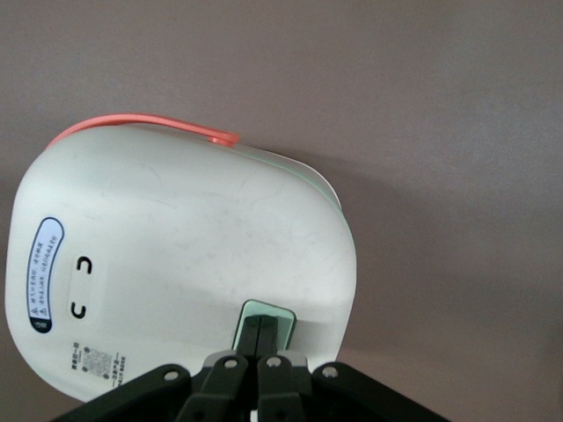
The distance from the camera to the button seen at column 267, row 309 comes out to 15.7 cm.
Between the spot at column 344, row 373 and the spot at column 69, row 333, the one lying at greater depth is the spot at column 69, row 333.
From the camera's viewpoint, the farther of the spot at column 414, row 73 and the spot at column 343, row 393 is the spot at column 414, row 73.
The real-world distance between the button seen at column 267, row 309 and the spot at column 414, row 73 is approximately 24.9 cm.
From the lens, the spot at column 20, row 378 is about 42.2 cm away.
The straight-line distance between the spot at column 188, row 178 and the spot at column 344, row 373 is 10.5 cm.
